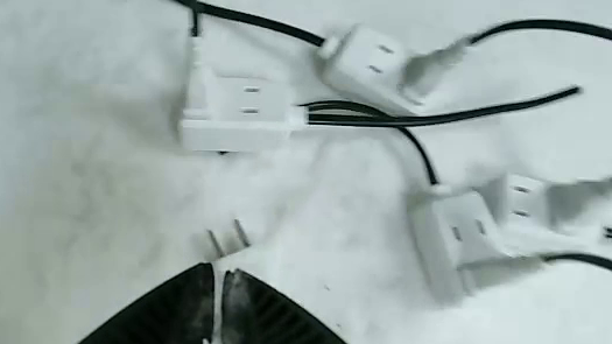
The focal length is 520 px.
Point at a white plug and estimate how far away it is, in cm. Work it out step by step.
Pixel: (232, 114)
Opposite edges: (186, 92), (303, 110)
Size in the image = √((303 - 186)² + (110 - 92)²) = 118 px
Actual size ≈ 5.3 cm
Depth = focal length × actual size / size in the image = 520 × 5.3 / 118 = 23.4 cm
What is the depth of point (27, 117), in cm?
23.8
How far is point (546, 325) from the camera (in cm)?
23.7
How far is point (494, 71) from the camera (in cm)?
27.4
